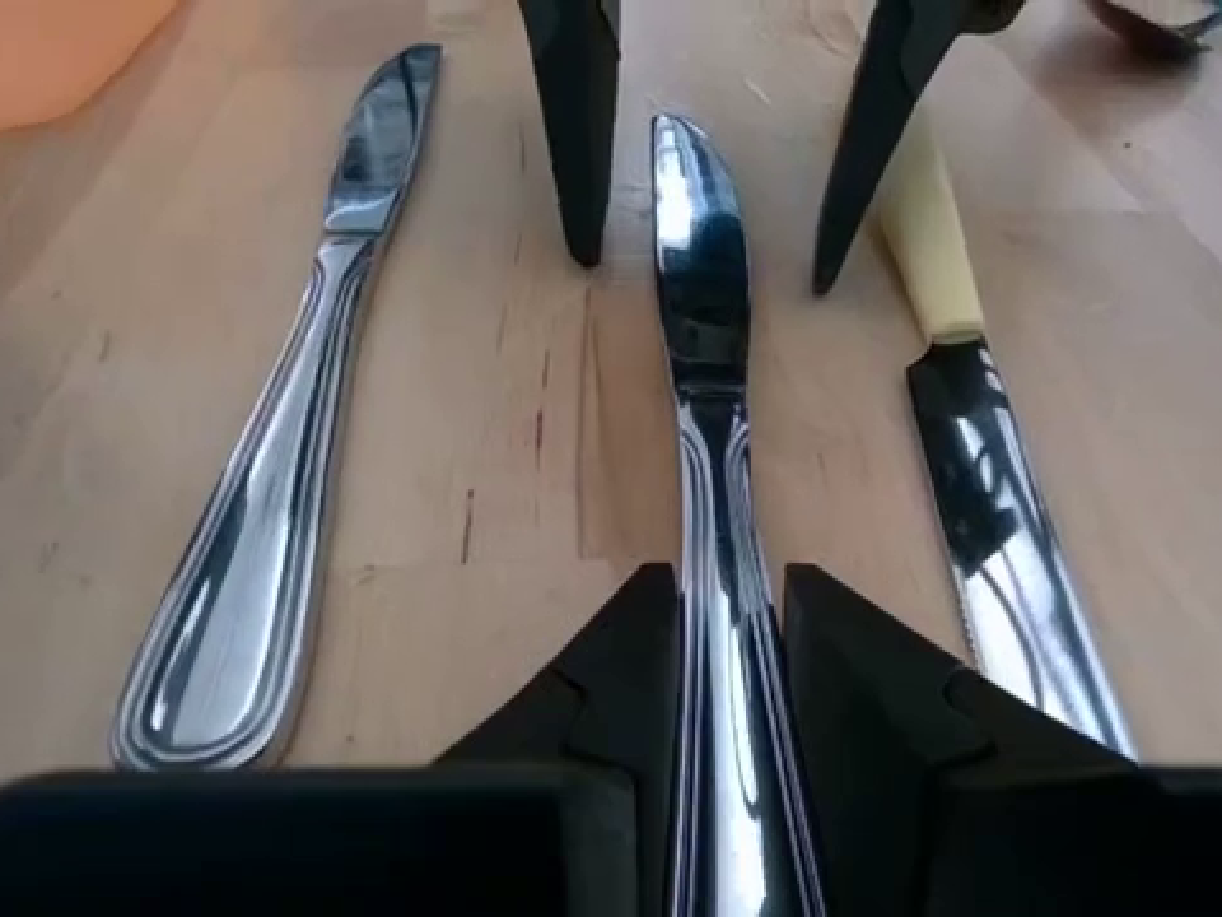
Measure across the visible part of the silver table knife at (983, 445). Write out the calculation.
Physical size ≈ 1.5 cm
Opposite edges: (928, 464), (1020, 434)
Apparent size = √((1020 - 928)² + (464 - 434)²) = 97 px
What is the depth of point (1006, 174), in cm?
17.9
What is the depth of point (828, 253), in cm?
14.5
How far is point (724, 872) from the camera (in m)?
0.087
